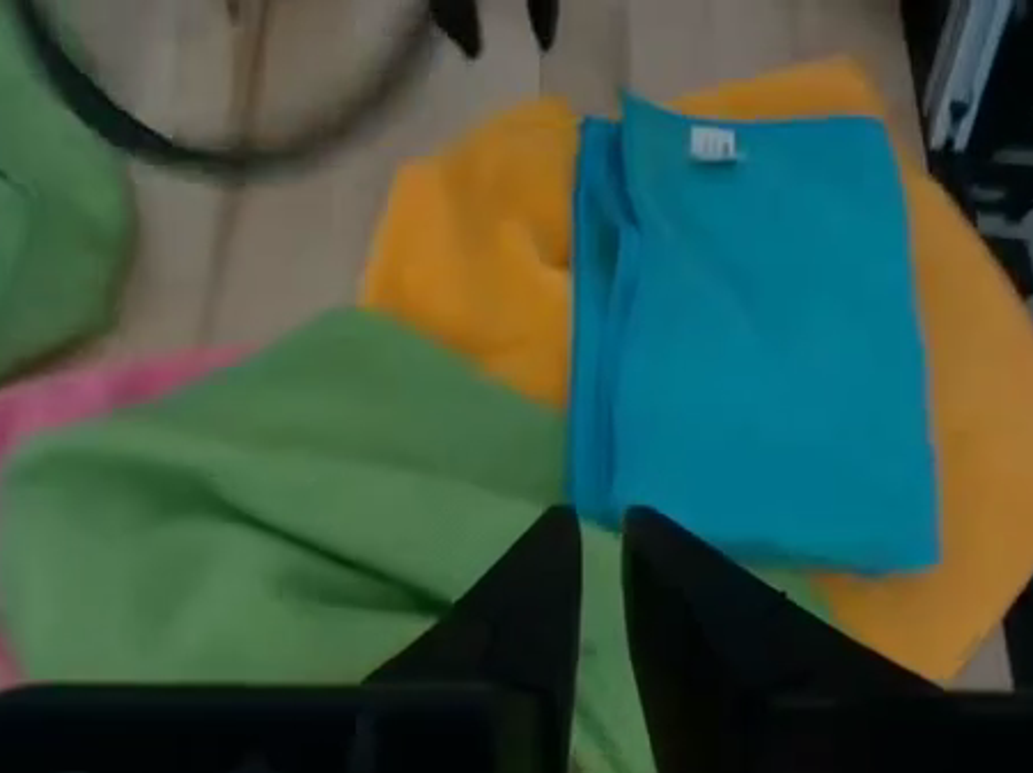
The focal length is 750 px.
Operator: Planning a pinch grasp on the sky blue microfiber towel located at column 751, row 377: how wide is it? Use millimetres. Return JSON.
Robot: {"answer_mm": 142}
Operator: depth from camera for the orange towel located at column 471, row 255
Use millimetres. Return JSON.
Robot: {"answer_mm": 312}
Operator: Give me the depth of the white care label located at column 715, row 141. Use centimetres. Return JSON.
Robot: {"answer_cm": 32.7}
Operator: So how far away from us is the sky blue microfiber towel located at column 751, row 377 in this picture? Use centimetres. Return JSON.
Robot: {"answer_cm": 29.3}
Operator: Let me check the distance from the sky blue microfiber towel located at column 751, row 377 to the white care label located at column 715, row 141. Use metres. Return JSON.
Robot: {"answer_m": 0.112}
